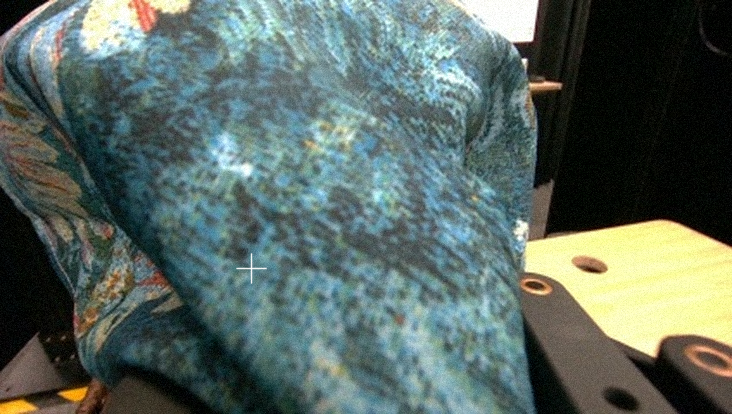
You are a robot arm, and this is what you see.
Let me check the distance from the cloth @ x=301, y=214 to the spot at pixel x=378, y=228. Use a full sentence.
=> Between the cloth @ x=301, y=214 and the spot at pixel x=378, y=228, the distance is 1.3 cm.
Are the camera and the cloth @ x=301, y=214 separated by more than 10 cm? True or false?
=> False.
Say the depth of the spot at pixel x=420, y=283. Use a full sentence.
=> The camera depth at the spot at pixel x=420, y=283 is 6.1 cm.
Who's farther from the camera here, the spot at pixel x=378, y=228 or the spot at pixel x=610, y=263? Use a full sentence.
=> Seen from the camera, of the spot at pixel x=378, y=228 and the spot at pixel x=610, y=263 the further one is the spot at pixel x=610, y=263.
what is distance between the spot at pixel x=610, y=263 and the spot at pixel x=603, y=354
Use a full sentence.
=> The direct distance between the spot at pixel x=610, y=263 and the spot at pixel x=603, y=354 works out to 61.0 cm.
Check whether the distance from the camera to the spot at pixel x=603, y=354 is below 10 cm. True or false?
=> True.
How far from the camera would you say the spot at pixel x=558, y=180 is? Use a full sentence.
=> The camera depth at the spot at pixel x=558, y=180 is 138.2 cm.
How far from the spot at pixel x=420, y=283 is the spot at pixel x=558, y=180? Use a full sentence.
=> A string stretched from the spot at pixel x=558, y=180 to the spot at pixel x=420, y=283 would measure 150.0 cm.
